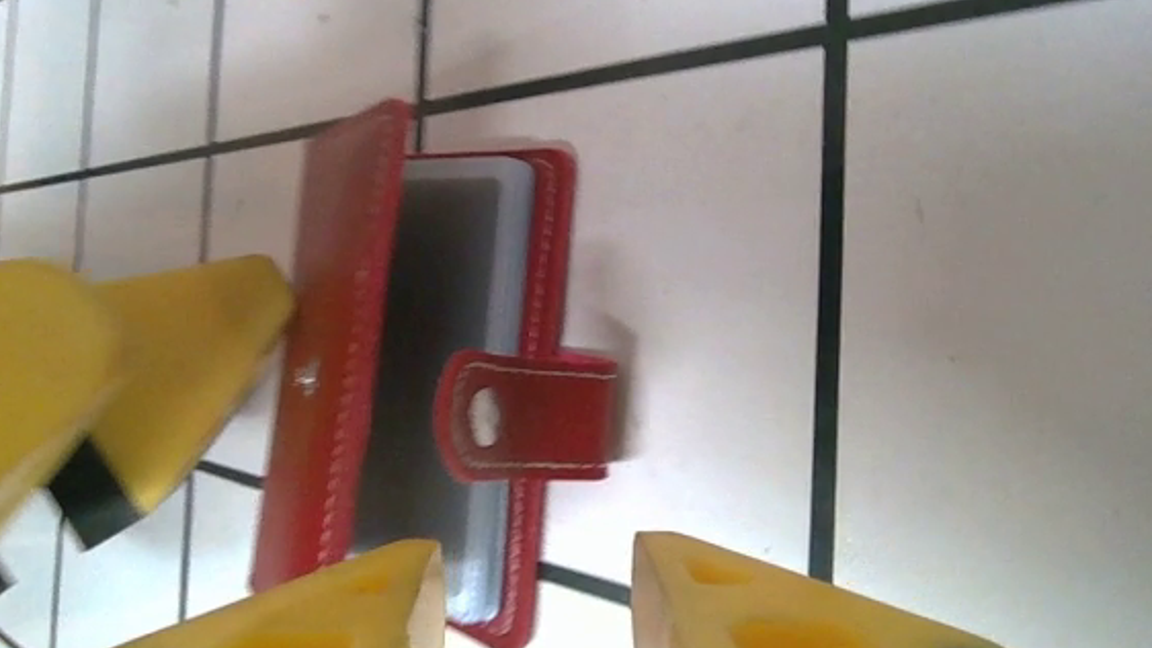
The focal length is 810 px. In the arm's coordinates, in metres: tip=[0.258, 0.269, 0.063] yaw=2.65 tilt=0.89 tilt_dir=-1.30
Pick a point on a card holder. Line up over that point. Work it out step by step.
Card holder: at (521, 417)
Spot straight below the gripper: (756, 517)
Gap right in the image ≈ -0.032 m
Gap up in the image ≈ 0.017 m
Image right, in the arm's axes = (cos(yaw), sin(yaw)) = (cos(2.65), sin(2.65)) = (-0.882, 0.472)
Image up, in the arm's axes = (-sin(yaw), cos(yaw)) = (-0.472, -0.882)
Move = gap right · image right + gap up · image up = -0.032 · (-0.882, 0.472) + 0.017 · (-0.472, -0.882) = (0.020, -0.030) m
New position = tip + move = (0.258, 0.269) + (0.020, -0.030) = (0.278, 0.239) m
Length of the move = √(0.020² + (-0.030)²) = 0.036 m
Lined up already (within 0.02 m)? 0.036 ≥ 0.02, so no
